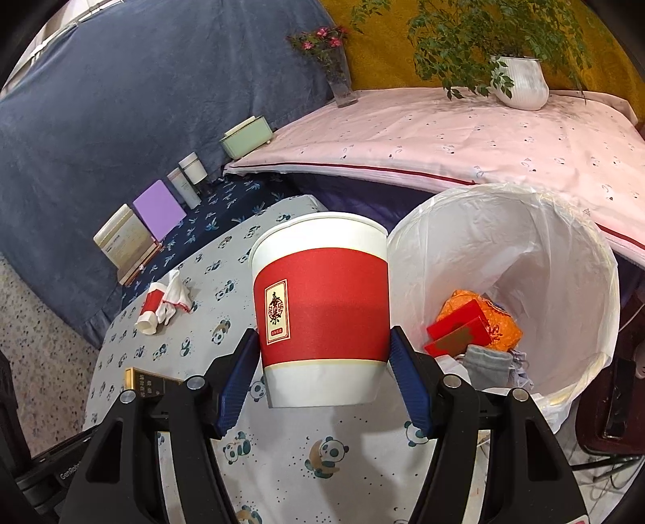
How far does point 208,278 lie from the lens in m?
0.395

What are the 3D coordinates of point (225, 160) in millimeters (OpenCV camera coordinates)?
(-430, -484, 956)

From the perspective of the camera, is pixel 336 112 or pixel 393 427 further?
pixel 336 112

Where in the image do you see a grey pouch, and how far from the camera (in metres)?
(484,363), 0.257 metres

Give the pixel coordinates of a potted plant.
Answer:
[520, 81]

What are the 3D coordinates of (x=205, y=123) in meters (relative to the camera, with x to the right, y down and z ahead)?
(-0.494, -0.613, 0.818)

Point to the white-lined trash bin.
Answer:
(605, 258)

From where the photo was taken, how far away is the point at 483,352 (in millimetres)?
262

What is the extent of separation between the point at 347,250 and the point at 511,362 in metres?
0.281

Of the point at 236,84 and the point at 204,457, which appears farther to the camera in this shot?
the point at 236,84

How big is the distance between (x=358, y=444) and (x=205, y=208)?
911 mm

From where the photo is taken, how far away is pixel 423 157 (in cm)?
30.9

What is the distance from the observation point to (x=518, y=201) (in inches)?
8.38

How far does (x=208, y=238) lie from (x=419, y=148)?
2.025ft

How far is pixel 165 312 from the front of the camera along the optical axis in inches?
13.62

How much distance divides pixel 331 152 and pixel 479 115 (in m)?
0.342

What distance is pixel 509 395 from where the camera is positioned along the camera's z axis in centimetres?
6.0

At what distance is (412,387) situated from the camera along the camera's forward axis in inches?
3.12

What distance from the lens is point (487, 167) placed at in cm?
24.6

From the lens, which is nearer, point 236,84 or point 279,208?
point 279,208

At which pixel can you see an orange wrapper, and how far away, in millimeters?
(500, 319), 284 millimeters
